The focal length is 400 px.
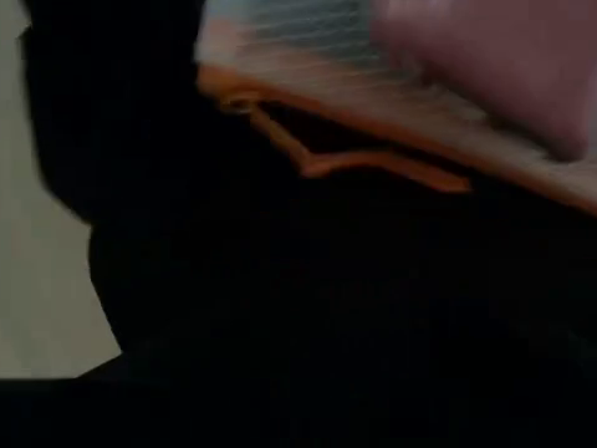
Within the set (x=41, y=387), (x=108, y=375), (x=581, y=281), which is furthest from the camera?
(x=581, y=281)

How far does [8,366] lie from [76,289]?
0.054 m

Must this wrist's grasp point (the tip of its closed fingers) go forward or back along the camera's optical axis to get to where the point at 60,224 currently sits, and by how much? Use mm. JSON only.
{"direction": "forward", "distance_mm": 86}

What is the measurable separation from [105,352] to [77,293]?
0.032 meters

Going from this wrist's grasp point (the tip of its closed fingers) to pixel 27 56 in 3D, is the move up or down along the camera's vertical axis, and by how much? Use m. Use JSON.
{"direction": "up", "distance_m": 0.086}

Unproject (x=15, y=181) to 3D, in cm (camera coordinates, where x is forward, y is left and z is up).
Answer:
(19.6, 13.5, 2.1)

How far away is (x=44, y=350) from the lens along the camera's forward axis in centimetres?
20.0

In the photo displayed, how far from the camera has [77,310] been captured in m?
0.196

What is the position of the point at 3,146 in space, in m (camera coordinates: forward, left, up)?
(0.196, 0.141, 0.037)

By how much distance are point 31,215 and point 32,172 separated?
21 mm

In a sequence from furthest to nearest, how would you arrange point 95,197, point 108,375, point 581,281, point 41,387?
point 95,197 > point 581,281 > point 108,375 > point 41,387

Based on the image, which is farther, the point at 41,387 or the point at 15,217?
the point at 15,217

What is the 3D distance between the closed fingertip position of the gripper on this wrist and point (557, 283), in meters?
0.073

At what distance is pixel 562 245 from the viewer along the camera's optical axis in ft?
0.416

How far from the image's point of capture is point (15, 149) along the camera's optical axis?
7.68 inches

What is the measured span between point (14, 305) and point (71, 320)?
30 mm

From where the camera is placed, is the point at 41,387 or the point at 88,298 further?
the point at 88,298

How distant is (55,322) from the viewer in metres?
0.198

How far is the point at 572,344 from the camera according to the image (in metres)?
0.066

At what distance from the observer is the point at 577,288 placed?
127mm

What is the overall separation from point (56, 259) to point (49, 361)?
0.167 ft

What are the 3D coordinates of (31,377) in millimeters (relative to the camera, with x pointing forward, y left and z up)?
(199, 130, -75)

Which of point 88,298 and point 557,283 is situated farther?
point 88,298

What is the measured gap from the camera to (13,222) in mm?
197

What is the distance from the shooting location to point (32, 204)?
0.642 ft

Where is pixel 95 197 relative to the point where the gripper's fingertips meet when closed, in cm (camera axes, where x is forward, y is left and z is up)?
(5.2, 9.4, 2.9)
